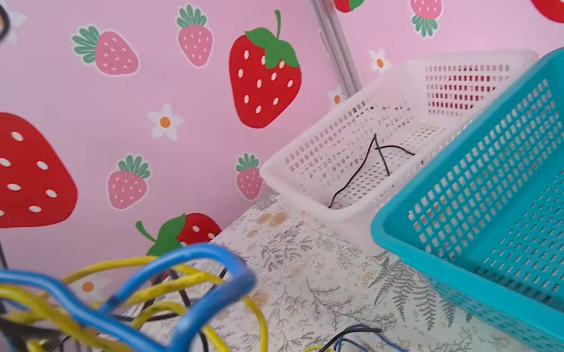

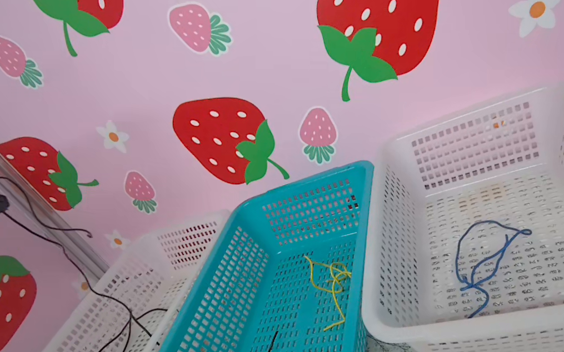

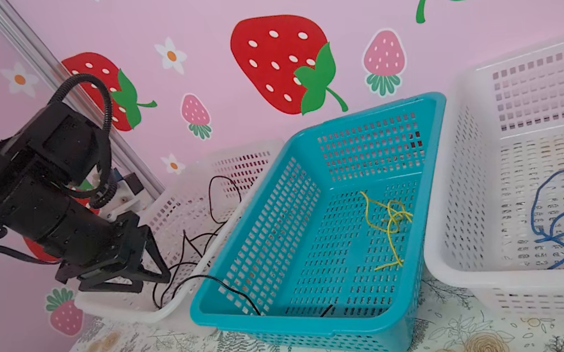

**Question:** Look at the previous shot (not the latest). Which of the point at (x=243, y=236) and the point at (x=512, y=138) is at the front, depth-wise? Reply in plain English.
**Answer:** Measured from the camera, the closer of the point at (x=243, y=236) and the point at (x=512, y=138) is the point at (x=512, y=138).

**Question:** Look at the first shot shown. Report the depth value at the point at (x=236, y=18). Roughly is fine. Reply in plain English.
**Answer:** The depth of the point at (x=236, y=18) is 30 in.

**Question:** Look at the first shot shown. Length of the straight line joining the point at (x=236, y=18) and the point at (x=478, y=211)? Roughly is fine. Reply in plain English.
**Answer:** The distance of the point at (x=236, y=18) from the point at (x=478, y=211) is about 23 in.

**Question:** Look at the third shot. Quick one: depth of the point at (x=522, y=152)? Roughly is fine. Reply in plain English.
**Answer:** The camera sees the point at (x=522, y=152) at a depth of 18 in.

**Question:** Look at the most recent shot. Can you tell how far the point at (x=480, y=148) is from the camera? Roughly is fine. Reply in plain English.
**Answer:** The distance between the camera and the point at (x=480, y=148) comes out to 19 in.

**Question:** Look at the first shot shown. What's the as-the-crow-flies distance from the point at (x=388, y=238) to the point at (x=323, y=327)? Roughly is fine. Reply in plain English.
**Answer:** The estimated distance from the point at (x=323, y=327) to the point at (x=388, y=238) is 6 in.

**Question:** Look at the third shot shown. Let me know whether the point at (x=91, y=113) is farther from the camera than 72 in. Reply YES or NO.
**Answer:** NO

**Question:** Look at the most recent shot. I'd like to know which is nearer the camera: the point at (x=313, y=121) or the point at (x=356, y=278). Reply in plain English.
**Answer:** Between the point at (x=356, y=278) and the point at (x=313, y=121), the nearer to the camera turns out to be the point at (x=356, y=278).

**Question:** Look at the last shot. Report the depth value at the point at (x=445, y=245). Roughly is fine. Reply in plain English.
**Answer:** The scene depth at the point at (x=445, y=245) is 12 in.

